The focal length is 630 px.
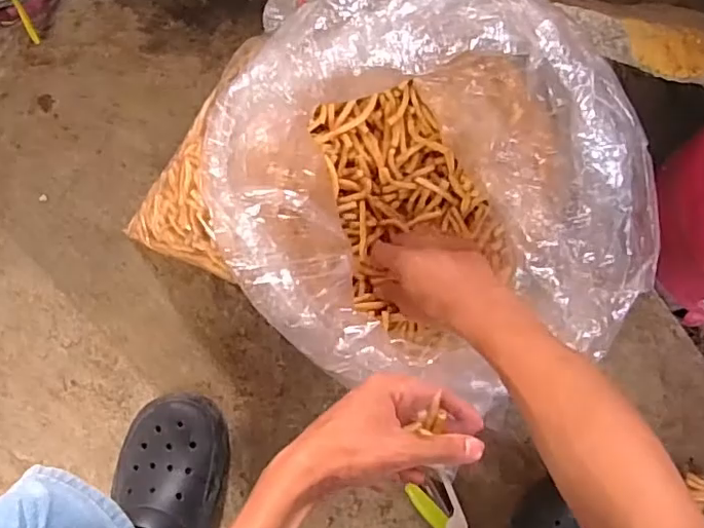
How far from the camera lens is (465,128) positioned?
23.03 inches

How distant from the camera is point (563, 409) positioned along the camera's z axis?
0.370 meters

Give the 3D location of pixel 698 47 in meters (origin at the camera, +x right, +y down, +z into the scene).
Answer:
(0.378, -0.242, 0.579)

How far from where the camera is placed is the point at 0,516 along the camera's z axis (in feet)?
1.222

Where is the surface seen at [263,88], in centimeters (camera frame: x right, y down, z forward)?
(-6.2, -13.1, 45.3)

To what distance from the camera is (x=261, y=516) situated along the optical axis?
0.367 m

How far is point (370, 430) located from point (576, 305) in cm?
22.2

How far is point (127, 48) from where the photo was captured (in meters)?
0.815

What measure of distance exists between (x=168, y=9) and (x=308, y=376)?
561mm

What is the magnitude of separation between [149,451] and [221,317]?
18.4 centimetres

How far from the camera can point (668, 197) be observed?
27.74 inches

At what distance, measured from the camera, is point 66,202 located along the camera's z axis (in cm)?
74.0

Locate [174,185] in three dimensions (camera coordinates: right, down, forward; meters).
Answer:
(-0.183, -0.084, 0.640)

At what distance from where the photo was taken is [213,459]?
2.001 feet

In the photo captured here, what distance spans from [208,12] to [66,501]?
682mm

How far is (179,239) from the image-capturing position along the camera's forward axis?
2.151 ft

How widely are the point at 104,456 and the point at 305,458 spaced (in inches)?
14.84
